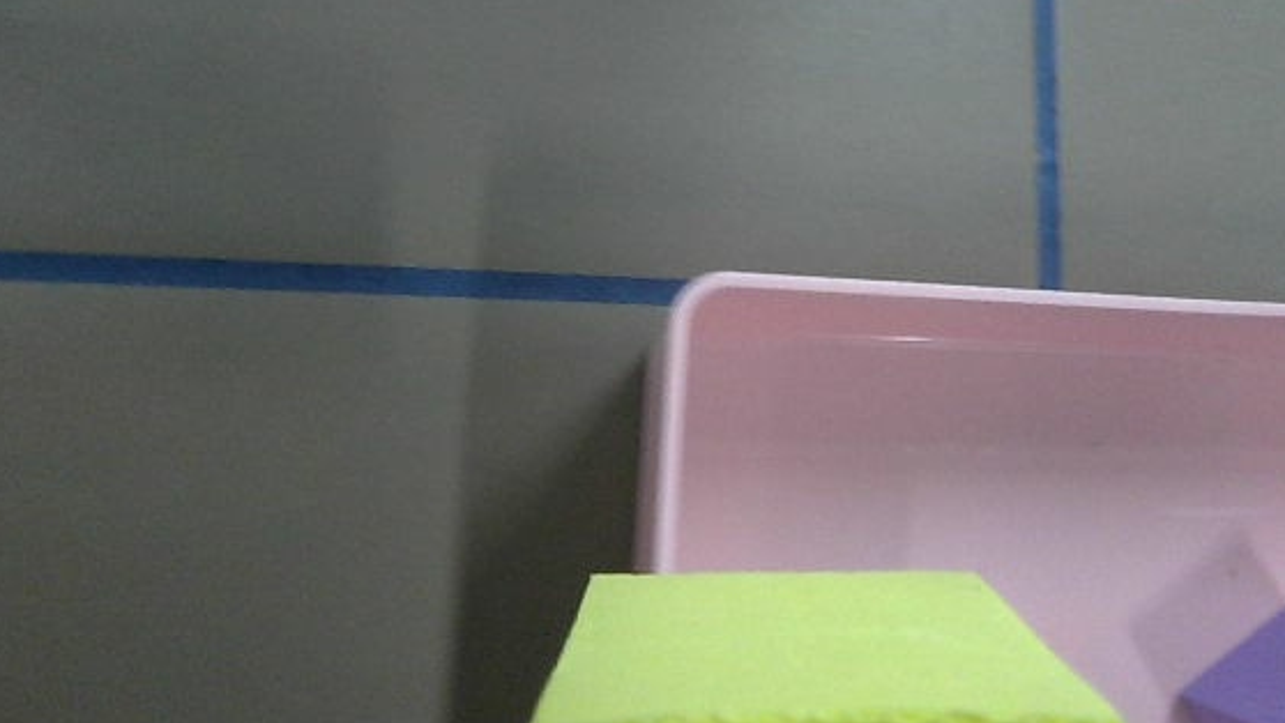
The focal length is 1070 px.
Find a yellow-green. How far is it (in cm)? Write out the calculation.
Position in the image: (710, 678)
Endpoints: (551, 676), (1078, 676)
Size in the image = 1078 - 551 = 527 px
Actual size ≈ 6.2 cm
Depth = focal length · actual size / size in the image = 1070 · 6.2 / 527 = 12.6 cm
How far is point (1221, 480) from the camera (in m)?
0.409
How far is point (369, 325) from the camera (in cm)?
36.2
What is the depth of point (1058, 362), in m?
0.403
